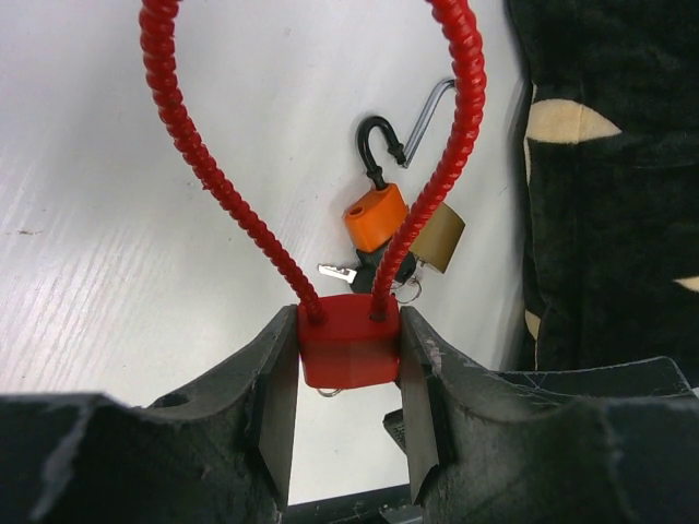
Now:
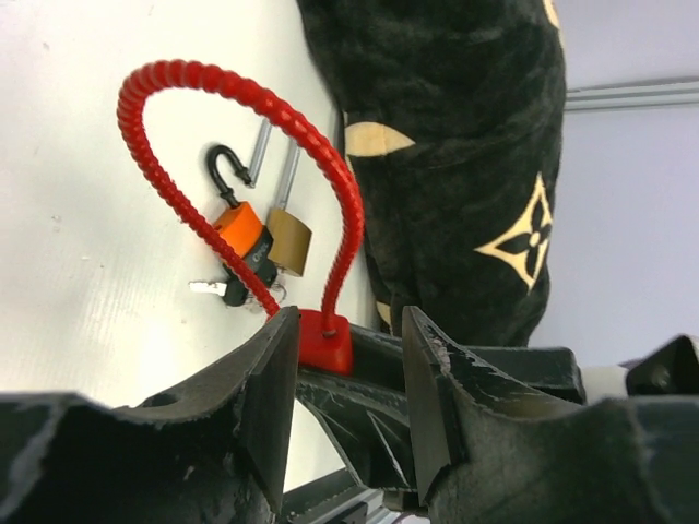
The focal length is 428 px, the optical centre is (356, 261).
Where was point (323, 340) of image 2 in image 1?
moved
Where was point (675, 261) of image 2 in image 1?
out of view
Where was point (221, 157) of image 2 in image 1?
[375, 130]
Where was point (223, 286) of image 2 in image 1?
[352, 273]
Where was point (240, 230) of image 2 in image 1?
[382, 215]
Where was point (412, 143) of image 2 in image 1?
[617, 132]
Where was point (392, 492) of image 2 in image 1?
moved
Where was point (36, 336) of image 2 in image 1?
[159, 301]
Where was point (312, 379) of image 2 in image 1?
moved
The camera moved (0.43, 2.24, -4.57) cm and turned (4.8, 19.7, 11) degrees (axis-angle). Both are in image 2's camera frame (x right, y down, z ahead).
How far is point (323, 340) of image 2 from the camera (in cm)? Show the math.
Same point in image 1: it moved, so can't triangulate
Estimated depth: about 16.5 cm
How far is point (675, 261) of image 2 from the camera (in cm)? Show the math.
Same point in image 1: out of view, so can't triangulate
Estimated depth: about 68.7 cm
